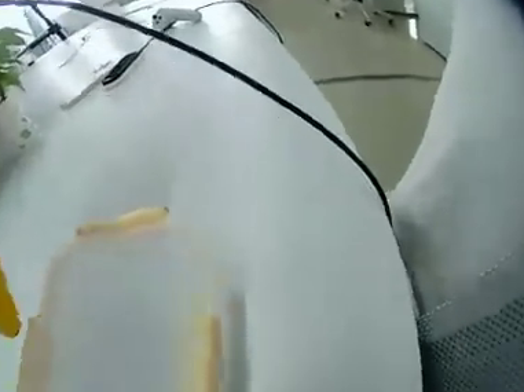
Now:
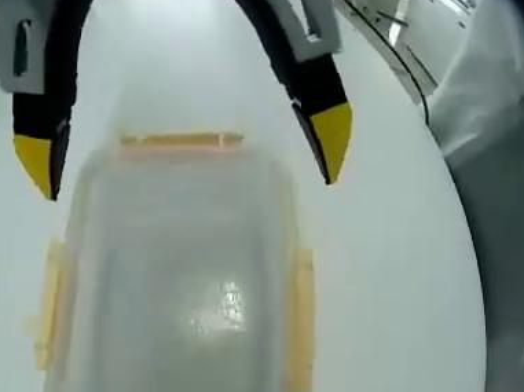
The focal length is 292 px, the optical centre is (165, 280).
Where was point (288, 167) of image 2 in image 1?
out of view
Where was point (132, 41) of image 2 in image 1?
[48, 209]
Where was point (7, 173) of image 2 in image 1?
out of view
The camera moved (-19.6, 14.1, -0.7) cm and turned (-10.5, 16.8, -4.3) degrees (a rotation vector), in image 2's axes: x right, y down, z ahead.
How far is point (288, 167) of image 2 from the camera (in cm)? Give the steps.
In image 1: out of view, so can't triangulate
Depth ≈ 20.3 cm
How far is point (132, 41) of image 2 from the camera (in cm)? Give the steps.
In image 1: (48, 209)
Lens distortion: too large to triangulate
Depth ≈ 28.0 cm
